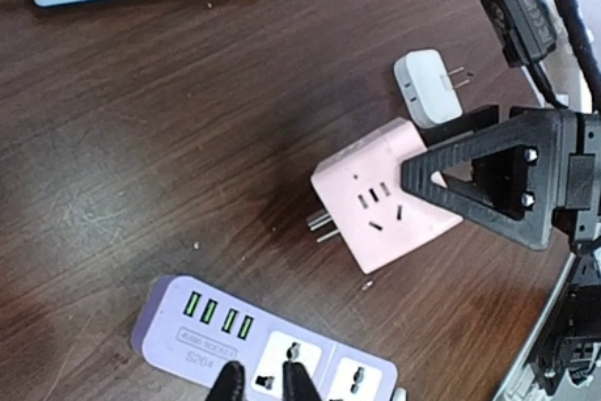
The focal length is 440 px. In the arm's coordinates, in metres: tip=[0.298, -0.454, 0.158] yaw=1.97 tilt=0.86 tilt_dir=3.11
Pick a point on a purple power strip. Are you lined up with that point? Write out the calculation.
Purple power strip: pixel (194, 328)
Spot straight below the gripper: (156, 337)
Offset right in the picture ~ 0.019 m
Offset up in the picture ~ 0.005 m
Picture right, in the arm's axes = (cos(yaw), sin(yaw)) = (cos(1.97), sin(1.97)) = (-0.389, 0.921)
Picture up, in the arm's axes = (-sin(yaw), cos(yaw)) = (-0.921, -0.389)
Move = offset right * picture right + offset up * picture up = 0.019 * (-0.389, 0.921) + 0.005 * (-0.921, -0.389) = (-0.012, 0.016) m
Target = tip + move = (0.298, -0.454) + (-0.012, 0.016) = (0.286, -0.438) m
Distance to move = sqrt((-0.012)**2 + 0.016**2) = 0.02000 m
Lined up (within 0.02 m)? 0.02000 >= 0.02, so no
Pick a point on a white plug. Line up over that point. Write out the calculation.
White plug: pixel (422, 74)
Spot straight below the gripper: (156, 337)
Offset right in the picture ~ 0.208 m
Offset up in the picture ~ 0.198 m
Picture right, in the arm's axes = (cos(yaw), sin(yaw)) = (cos(1.97), sin(1.97)) = (-0.389, 0.921)
Picture up, in the arm's axes = (-sin(yaw), cos(yaw)) = (-0.921, -0.389)
Move = offset right * picture right + offset up * picture up = 0.208 * (-0.389, 0.921) + 0.198 * (-0.921, -0.389) = (-0.263, 0.115) m
Target = tip + move = (0.298, -0.454) + (-0.263, 0.115) = (0.035, -0.339) m
Distance to move = sqrt((-0.263)**2 + 0.115**2) = 0.287 m
Lined up before moving (within 0.02 m)? 0.287 >= 0.02, so no
